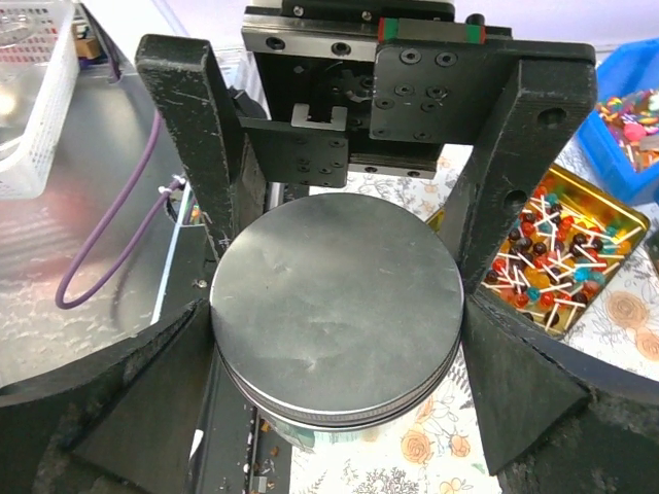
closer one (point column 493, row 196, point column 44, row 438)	Point column 44, row 438.
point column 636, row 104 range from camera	52 centimeters.
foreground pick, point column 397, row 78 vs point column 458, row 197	Point column 397, row 78.
